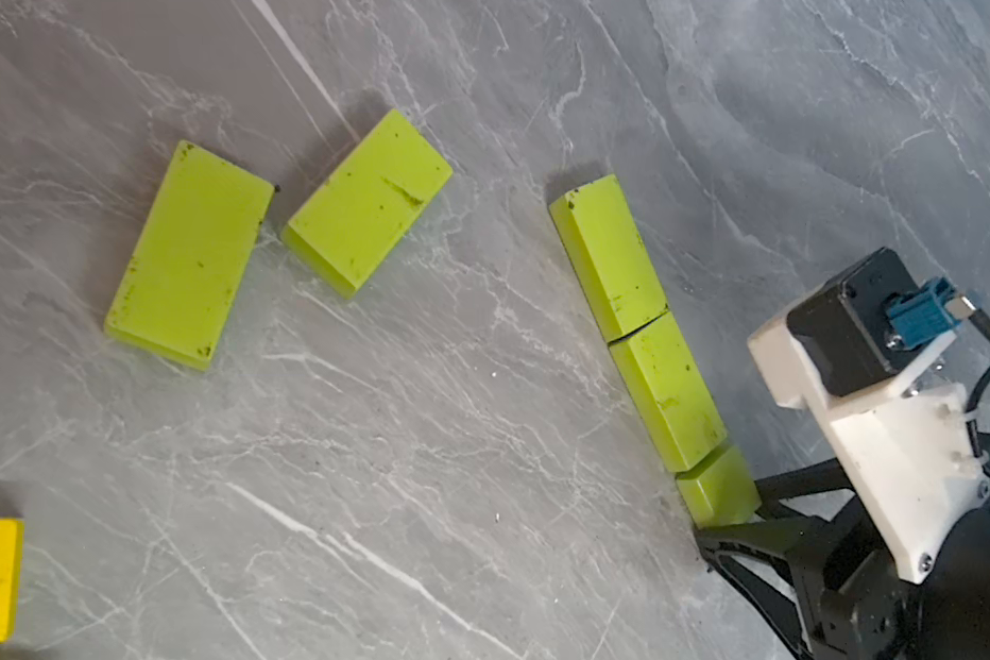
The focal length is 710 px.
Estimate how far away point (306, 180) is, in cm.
25.1
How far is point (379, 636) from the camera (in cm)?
24.8
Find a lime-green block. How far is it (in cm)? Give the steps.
Location: (360, 212)
Edges: (312, 267), (426, 140)
Span in the image = √((426 − 312)² + (267 − 140)²) = 171 px
Actual span ≈ 6.2 cm
Depth = focal length × actual span ÷ span in the image = 710 × 6.2 ÷ 171 = 25.7 cm
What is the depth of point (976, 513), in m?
0.247
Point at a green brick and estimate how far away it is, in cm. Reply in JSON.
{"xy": [594, 220], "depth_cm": 29.7}
